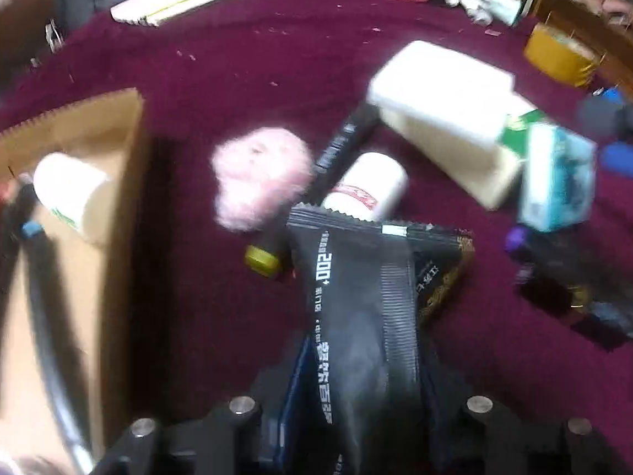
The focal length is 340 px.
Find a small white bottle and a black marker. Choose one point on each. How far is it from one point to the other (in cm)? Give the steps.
Small white bottle: pixel (367, 185), depth ≈ 15.2 cm
Black marker: pixel (331, 155), depth ≈ 17.7 cm
Gap across the image ≈ 2.9 cm
Depth gap = 17.7 - 15.2 = 2.5 cm
Distance = sqrt(gap across the image^2 + depth gap^2) = sqrt(2.9^2 + 2.5^2) = 3.8 cm
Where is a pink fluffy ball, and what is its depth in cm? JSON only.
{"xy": [257, 177], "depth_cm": 14.5}
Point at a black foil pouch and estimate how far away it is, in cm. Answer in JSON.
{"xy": [362, 298], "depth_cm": 10.4}
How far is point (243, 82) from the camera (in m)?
0.232
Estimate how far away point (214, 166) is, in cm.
18.0
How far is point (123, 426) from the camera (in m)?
0.083
